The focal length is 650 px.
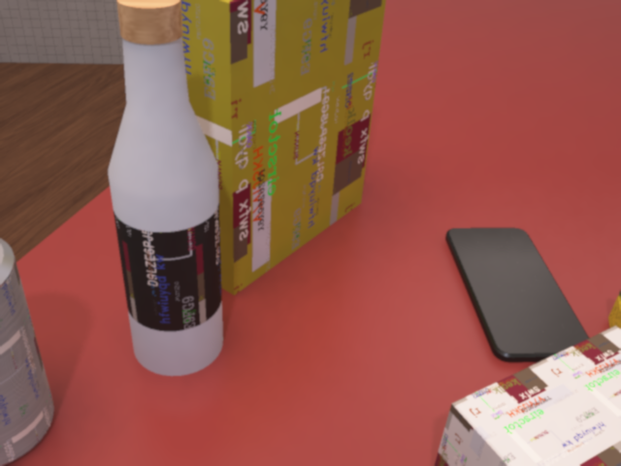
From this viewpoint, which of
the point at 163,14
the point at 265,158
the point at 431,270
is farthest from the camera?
the point at 431,270

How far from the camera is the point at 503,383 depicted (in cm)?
33.8

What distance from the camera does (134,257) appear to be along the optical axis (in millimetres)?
371

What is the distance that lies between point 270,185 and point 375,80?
135 mm

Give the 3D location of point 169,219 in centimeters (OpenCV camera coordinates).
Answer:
(-7.6, -0.7, 35.2)

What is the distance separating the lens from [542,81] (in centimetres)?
86.4

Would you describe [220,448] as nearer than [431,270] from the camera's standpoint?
Yes

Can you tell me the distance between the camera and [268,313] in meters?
0.48

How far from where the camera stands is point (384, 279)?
51.5cm

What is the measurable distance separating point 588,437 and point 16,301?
0.29 m

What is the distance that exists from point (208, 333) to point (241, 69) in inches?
6.51

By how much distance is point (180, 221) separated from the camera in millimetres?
355

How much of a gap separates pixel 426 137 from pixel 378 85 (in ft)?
0.46

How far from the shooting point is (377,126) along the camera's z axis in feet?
2.39

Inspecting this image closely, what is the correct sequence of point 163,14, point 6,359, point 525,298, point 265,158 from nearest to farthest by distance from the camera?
point 163,14 → point 6,359 → point 265,158 → point 525,298

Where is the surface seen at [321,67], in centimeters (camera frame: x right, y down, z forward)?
(0.8, -11.6, 46.0)

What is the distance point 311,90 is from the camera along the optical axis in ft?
1.51

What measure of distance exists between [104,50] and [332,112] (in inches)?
97.04

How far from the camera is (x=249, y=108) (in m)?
0.41

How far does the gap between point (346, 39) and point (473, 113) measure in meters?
0.34

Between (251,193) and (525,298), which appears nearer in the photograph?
(251,193)

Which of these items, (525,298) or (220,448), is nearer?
(220,448)

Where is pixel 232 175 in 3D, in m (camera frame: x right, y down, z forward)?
(-0.051, -0.038, 0.427)
